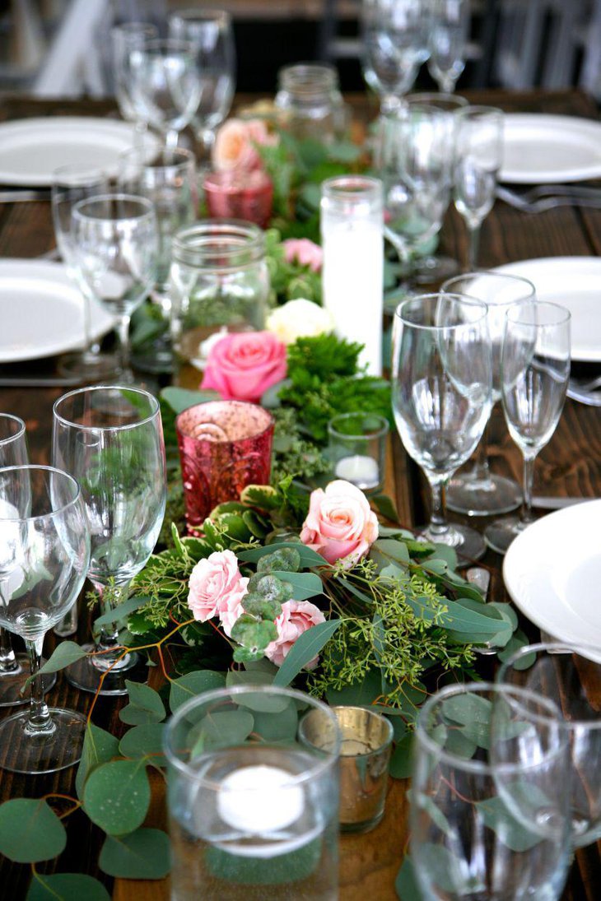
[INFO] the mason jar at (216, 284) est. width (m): 0.1
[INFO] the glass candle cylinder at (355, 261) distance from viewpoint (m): 1.5
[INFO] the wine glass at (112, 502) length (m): 0.2
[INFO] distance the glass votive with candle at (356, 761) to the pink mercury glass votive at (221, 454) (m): 0.3
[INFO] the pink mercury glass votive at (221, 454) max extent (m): 0.1
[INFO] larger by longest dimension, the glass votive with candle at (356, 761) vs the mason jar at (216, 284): mason jar
